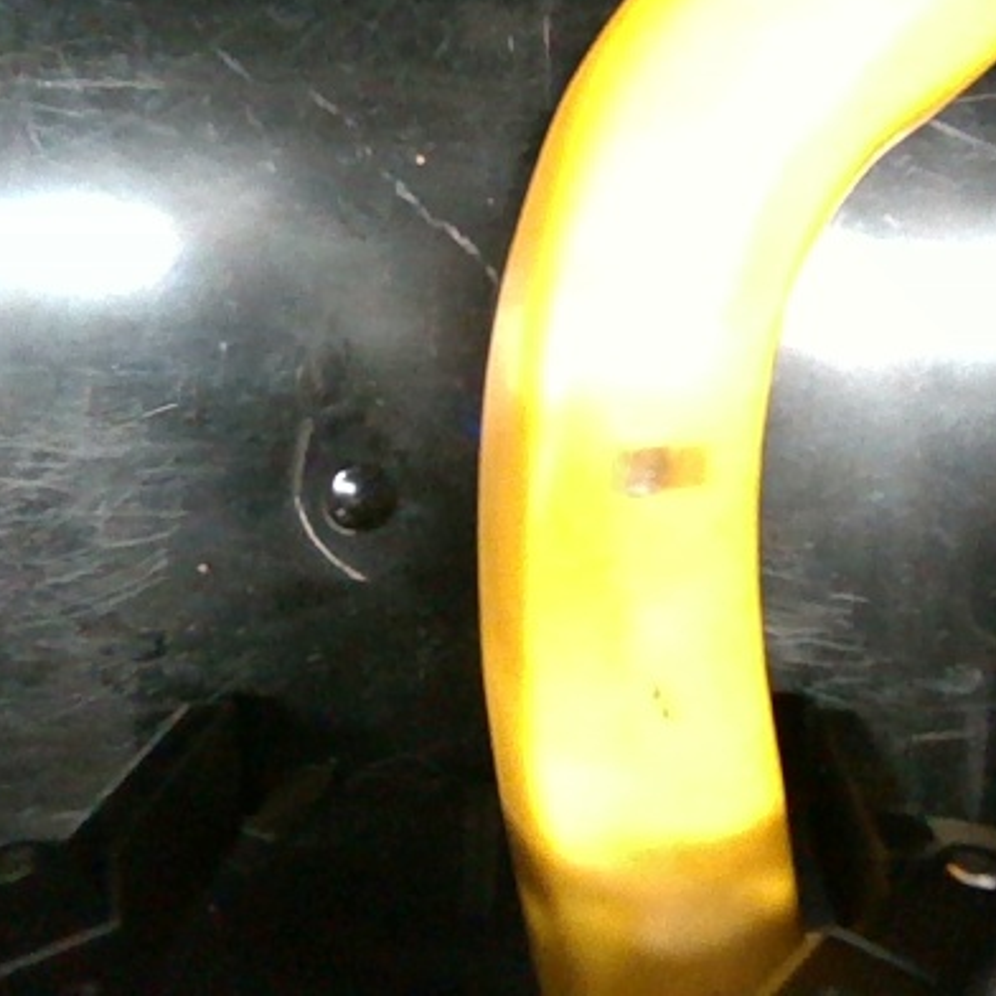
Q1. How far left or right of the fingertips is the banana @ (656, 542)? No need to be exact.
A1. 2 cm to the right

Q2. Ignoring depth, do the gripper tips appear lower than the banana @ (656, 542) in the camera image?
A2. yes

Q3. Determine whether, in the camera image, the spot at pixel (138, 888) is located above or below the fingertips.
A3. below

